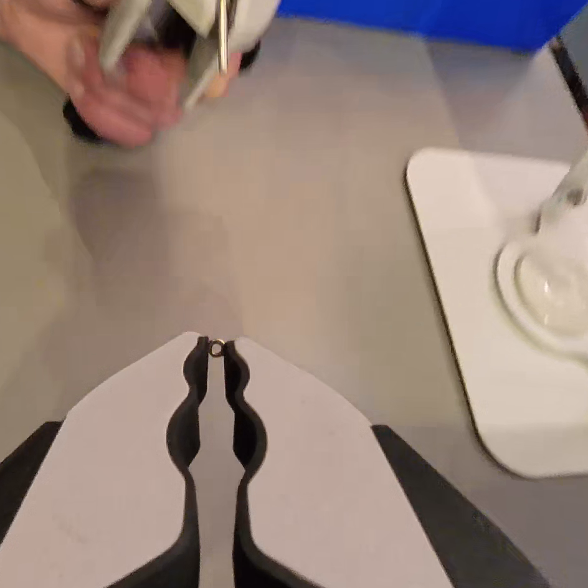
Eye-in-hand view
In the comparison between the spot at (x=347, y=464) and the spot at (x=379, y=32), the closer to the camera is the spot at (x=347, y=464).
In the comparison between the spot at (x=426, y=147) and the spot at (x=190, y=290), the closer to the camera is the spot at (x=190, y=290).
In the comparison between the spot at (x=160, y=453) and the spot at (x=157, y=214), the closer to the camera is the spot at (x=160, y=453).
